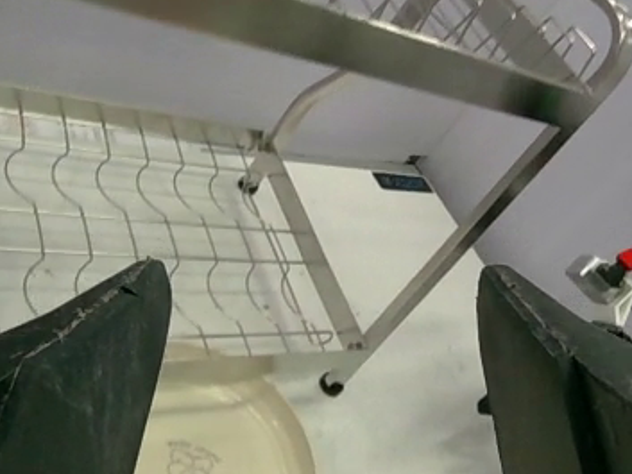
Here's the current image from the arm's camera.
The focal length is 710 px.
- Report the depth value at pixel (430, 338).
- It's 80.2 cm away.
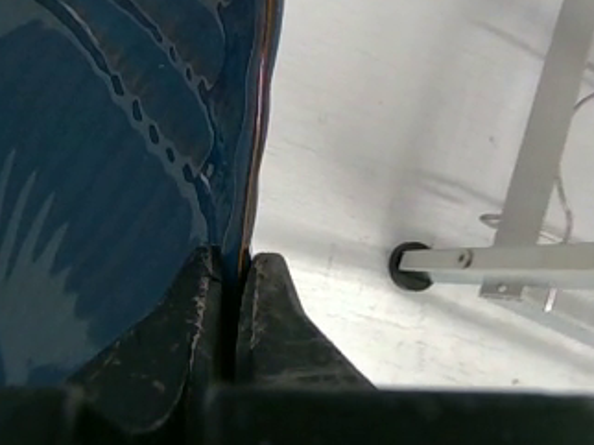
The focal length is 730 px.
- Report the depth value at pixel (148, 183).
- It's 14.5 cm away.
